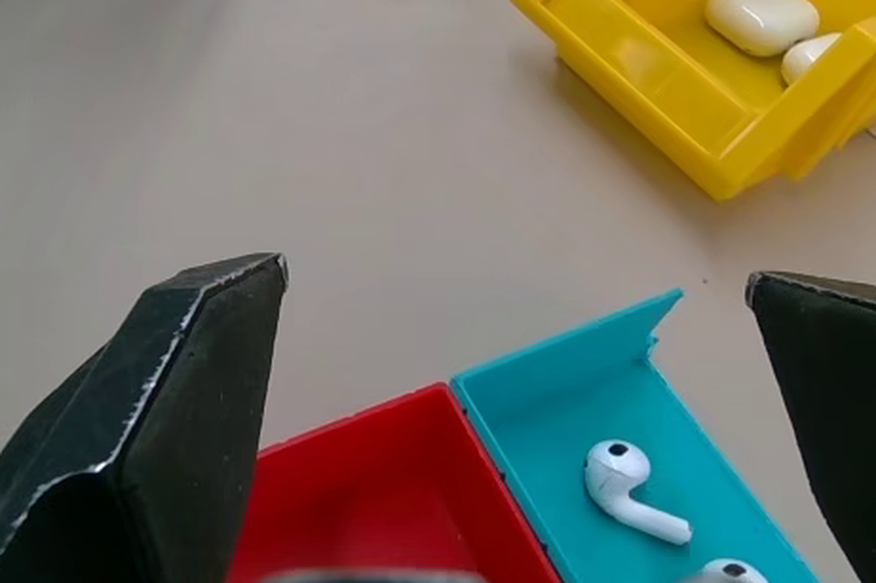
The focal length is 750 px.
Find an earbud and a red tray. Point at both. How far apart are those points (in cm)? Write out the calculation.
Earbud: pixel (618, 466), depth ~ 17.5 cm
Red tray: pixel (394, 485), depth ~ 17.0 cm
Difference across the image ~ 5.2 cm
Depth difference = 17.5 - 17.0 = 0.5 cm
Straight-line distance = sqrt(difference across the image**2 + depth difference**2) = sqrt(5.2**2 + 0.5**2) = 5.2 cm
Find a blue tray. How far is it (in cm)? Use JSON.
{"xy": [584, 388], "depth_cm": 20.0}
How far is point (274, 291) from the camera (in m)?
0.10
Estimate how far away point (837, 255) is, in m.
0.27
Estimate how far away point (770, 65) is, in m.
0.34
